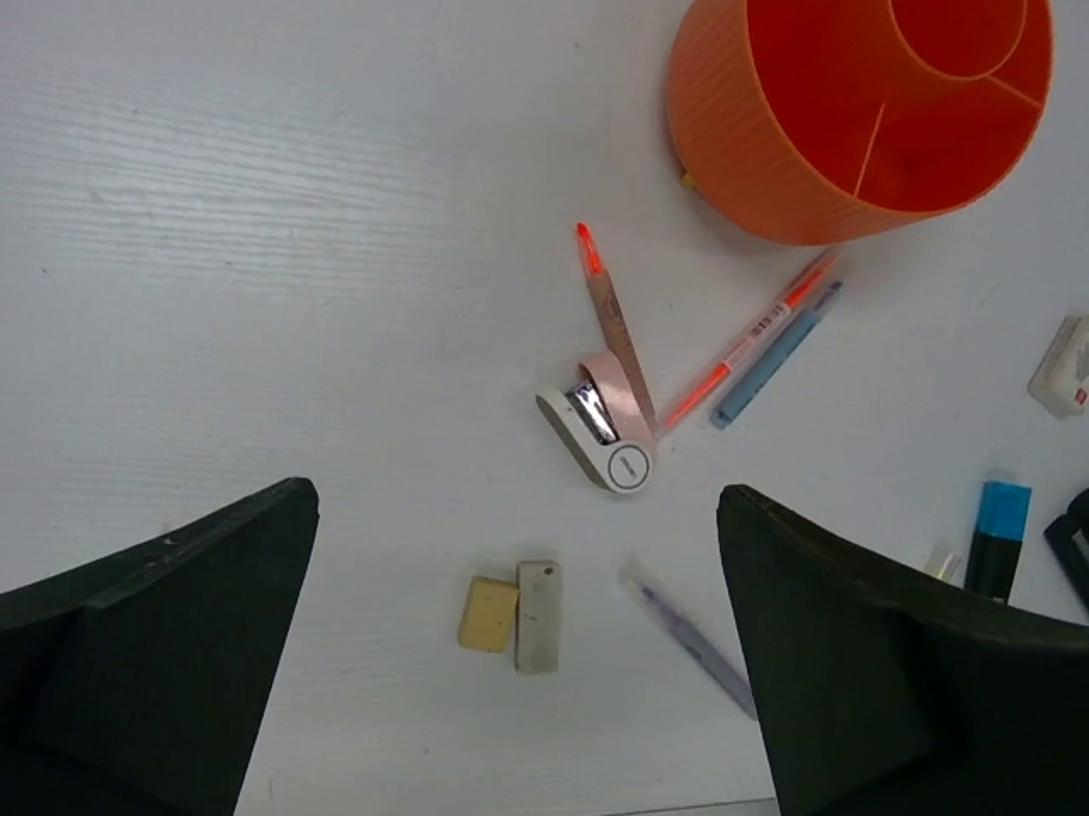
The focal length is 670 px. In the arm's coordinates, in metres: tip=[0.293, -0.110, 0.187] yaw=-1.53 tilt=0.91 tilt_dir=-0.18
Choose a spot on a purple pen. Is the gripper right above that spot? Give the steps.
Purple pen: at (689, 638)
Spot straight below the gripper: (429, 452)
Gap right in the picture ≈ 0.134 m
Gap up in the picture ≈ -0.098 m
Picture right, in the arm's axes = (cos(yaw), sin(yaw)) = (cos(-1.53), sin(-1.53)) = (0.041, -0.999)
Picture up, in the arm's axes = (-sin(yaw), cos(yaw)) = (0.999, 0.041)
Move = gap right × picture right + gap up × picture up = 0.134 × (0.041, -0.999) + (-0.098) × (0.999, 0.041) = (-0.092, -0.138) m
Goal = tip + move = (0.293, -0.110) + (-0.092, -0.138) = (0.201, -0.248) m
Length of the move = √((-0.092)² + (-0.138)²) = 0.166 m
Lined up (within 0.02 m)? 0.166 ≥ 0.02, so no
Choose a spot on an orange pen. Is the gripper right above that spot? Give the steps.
Orange pen: at (749, 340)
Spot straight below the gripper: (429, 452)
Gap right in the picture ≈ 0.166 m
Gap up in the picture ≈ 0.057 m
Picture right, in the arm's axes = (cos(yaw), sin(yaw)) = (cos(-1.53), sin(-1.53)) = (0.041, -0.999)
Picture up, in the arm's axes = (-sin(yaw), cos(yaw)) = (0.999, 0.041)
Move = gap right × picture right + gap up × picture up = 0.166 × (0.041, -0.999) + 0.057 × (0.999, 0.041) = (0.064, -0.163) m
Goal = tip + move = (0.293, -0.110) + (0.064, -0.163) = (0.357, -0.273) m
Length of the move = √(0.064² + (-0.163)²) = 0.175 m
Lined up (within 0.02 m)? 0.175 ≥ 0.02, so no
